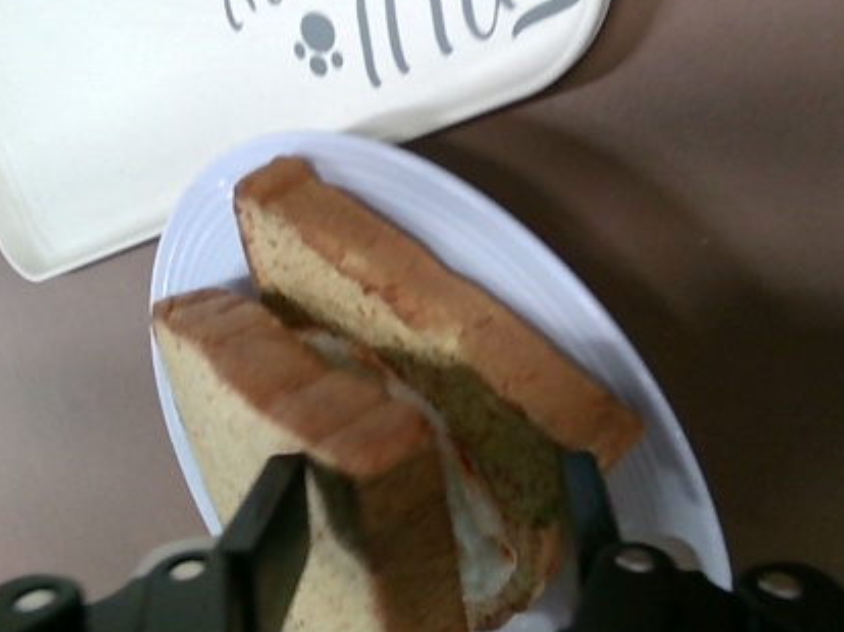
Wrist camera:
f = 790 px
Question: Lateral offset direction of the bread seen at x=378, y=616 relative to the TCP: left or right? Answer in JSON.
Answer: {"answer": "left"}

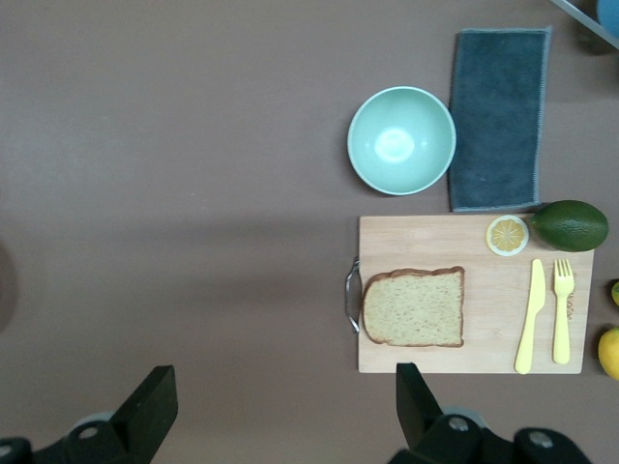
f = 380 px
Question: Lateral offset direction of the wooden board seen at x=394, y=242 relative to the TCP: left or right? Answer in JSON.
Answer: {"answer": "right"}

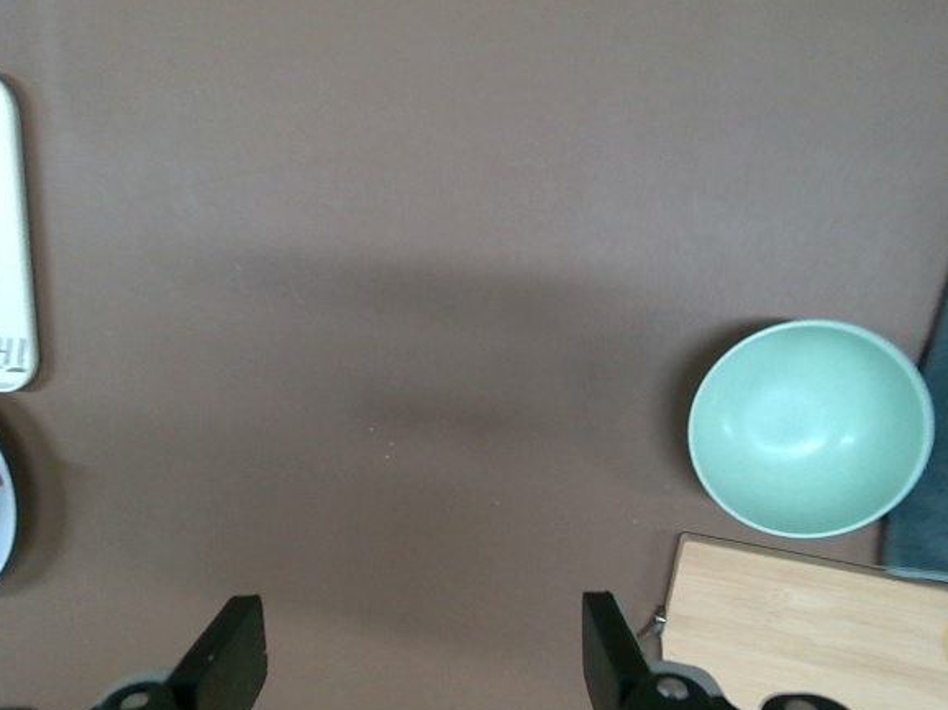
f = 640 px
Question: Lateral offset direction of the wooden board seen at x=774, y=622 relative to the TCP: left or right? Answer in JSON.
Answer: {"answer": "right"}

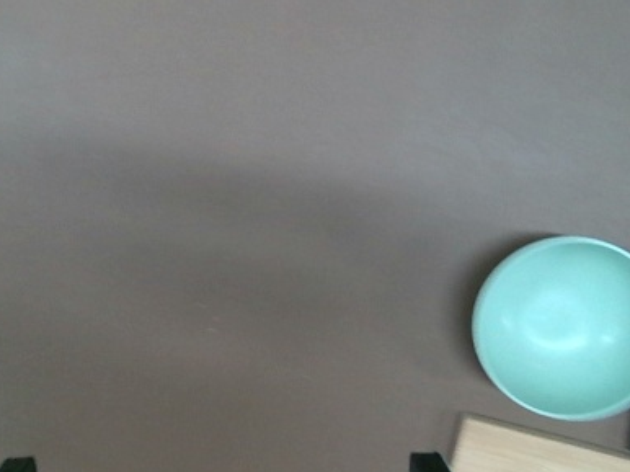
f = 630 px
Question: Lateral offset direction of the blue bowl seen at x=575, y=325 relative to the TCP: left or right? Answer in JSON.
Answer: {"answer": "right"}

